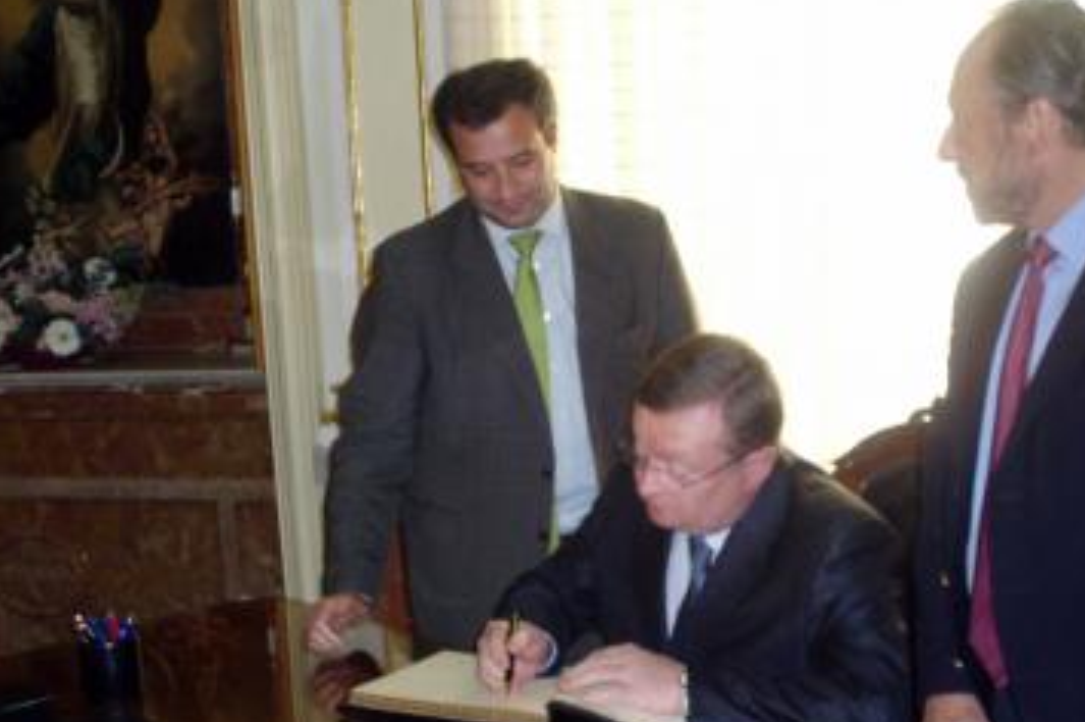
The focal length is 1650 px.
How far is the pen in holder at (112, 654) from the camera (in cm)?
245.9
